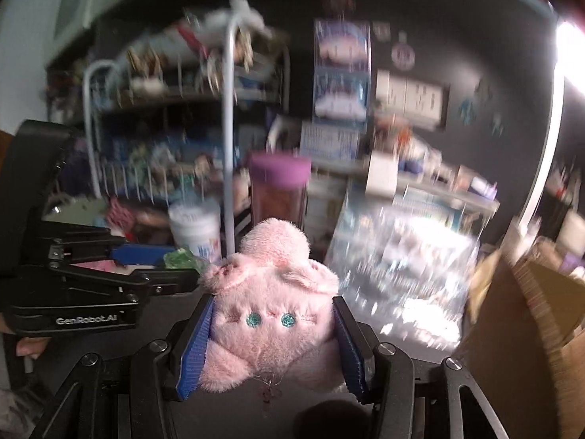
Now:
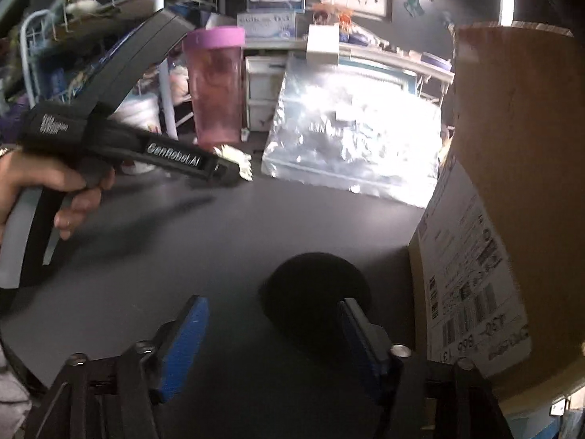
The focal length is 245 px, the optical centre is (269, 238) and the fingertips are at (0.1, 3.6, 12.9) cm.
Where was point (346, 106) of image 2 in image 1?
[393, 247]
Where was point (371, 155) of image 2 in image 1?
[406, 296]
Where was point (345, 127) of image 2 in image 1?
[389, 267]
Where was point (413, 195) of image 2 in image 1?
[438, 334]
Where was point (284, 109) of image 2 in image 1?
[338, 244]
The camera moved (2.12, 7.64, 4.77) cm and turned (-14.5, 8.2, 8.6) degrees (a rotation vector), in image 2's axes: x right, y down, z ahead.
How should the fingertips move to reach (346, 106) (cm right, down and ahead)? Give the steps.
In image 1: (393, 247)
Lens distortion: too large to triangulate
Depth by eye ≈ 26.2 cm
Right of the camera ≈ 9.7 cm
Down from the camera ≈ -16.4 cm
Offset = (right, down, depth) - fingertips = (9.7, -16.4, 26.2) - (0.1, 3.6, 12.9) = (9.6, -20.0, 13.3) cm
If I closed now, would that point be between the fingertips? no
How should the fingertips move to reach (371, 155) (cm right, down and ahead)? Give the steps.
In image 1: (406, 296)
Lens distortion: too large to triangulate
Depth by eye ≈ 26.2 cm
Right of the camera ≈ 12.2 cm
Down from the camera ≈ -9.9 cm
Offset = (right, down, depth) - fingertips = (12.2, -9.9, 26.2) - (0.1, 3.6, 12.9) = (12.1, -13.5, 13.3) cm
If I closed now, would that point be between the fingertips? no
